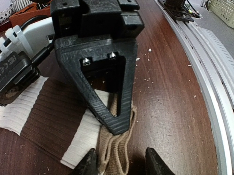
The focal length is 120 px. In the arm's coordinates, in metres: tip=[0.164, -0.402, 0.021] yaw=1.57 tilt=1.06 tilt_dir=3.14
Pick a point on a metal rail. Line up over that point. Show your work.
Metal rail: pixel (215, 94)
Spot straight below the gripper: (121, 153)
Gap right in the picture: about 0.135 m
Gap up in the picture: about 0.066 m
Picture right, in the arm's axes = (cos(yaw), sin(yaw)) = (cos(1.57), sin(1.57)) = (0.001, 1.000)
Picture up, in the arm's axes = (-sin(yaw), cos(yaw)) = (-1.000, 0.001)
Move = gap right * picture right + gap up * picture up = 0.135 * (0.001, 1.000) + 0.066 * (-1.000, 0.001) = (-0.066, 0.135) m
Goal = tip + move = (0.164, -0.402) + (-0.066, 0.135) = (0.098, -0.267) m
Distance to move = sqrt((-0.066)^2 + 0.135^2) = 0.150 m
Lined up to begin with (within 0.02 m)? 0.150 >= 0.02, so no
